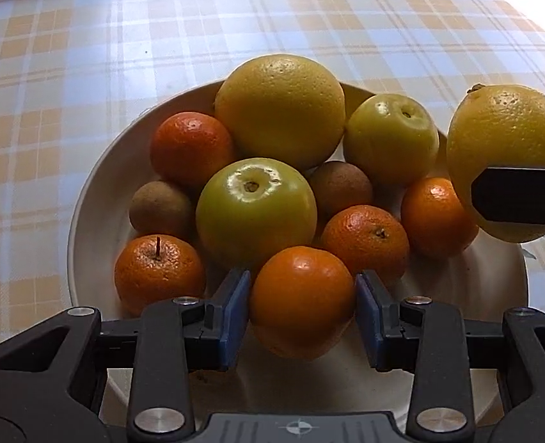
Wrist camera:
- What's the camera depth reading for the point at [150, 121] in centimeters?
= 21.8
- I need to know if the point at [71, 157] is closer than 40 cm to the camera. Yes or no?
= Yes
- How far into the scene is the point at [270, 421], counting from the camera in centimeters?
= 6.3
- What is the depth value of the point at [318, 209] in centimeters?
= 20.9
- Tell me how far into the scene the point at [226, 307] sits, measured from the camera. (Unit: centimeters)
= 11.9
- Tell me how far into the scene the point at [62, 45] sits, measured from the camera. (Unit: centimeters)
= 27.8
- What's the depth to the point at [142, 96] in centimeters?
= 26.2
